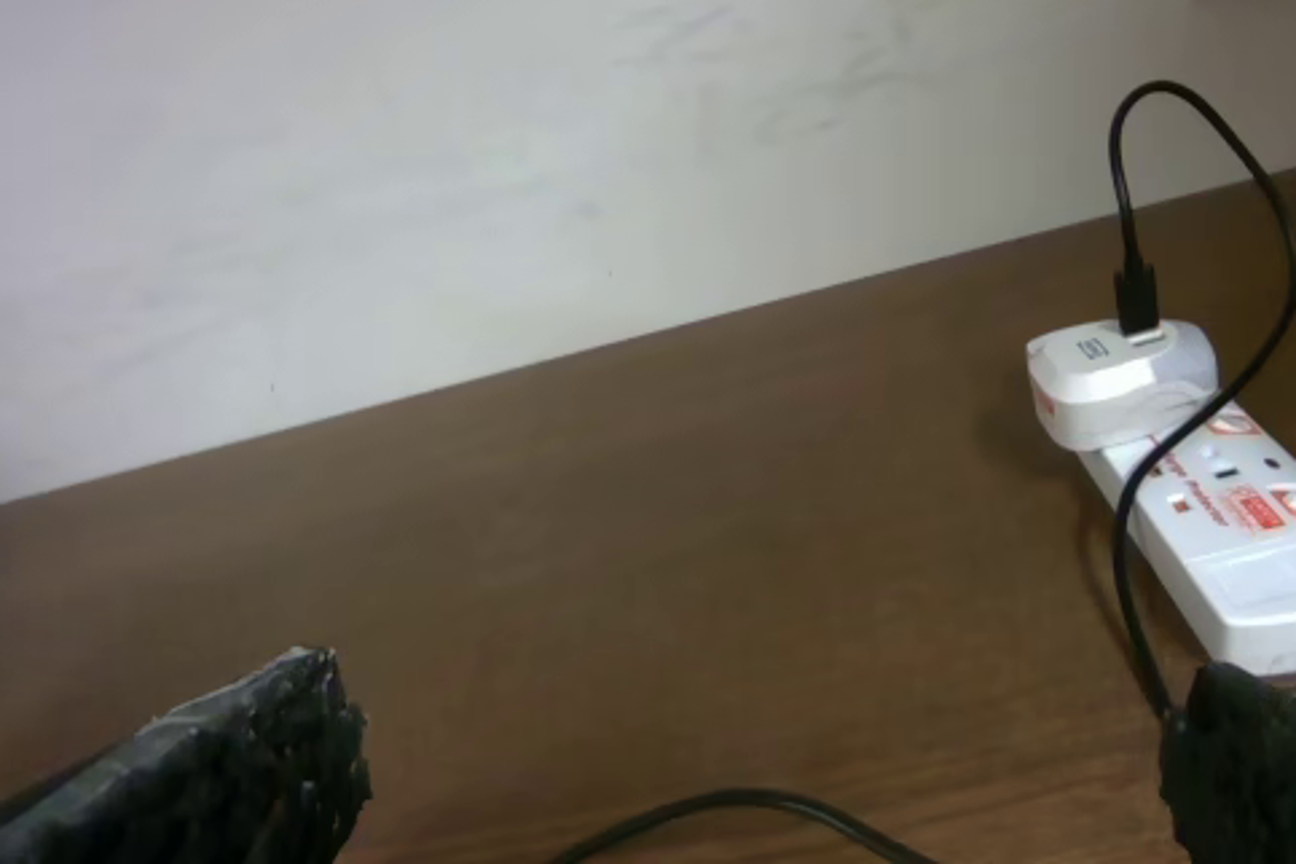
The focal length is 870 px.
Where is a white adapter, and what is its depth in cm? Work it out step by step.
Pixel: (1120, 390)
Endpoints: (1036, 397), (1213, 362)
Apparent span = sqrt((1213 - 1036)^2 + (397 - 362)^2) = 180 px
Real span: about 7.0 cm
Depth = focal length * real span / apparent span = 870 * 7.0 / 180 = 33.8 cm
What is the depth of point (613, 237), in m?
0.602
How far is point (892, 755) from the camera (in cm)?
28.4
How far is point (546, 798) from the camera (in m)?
0.303
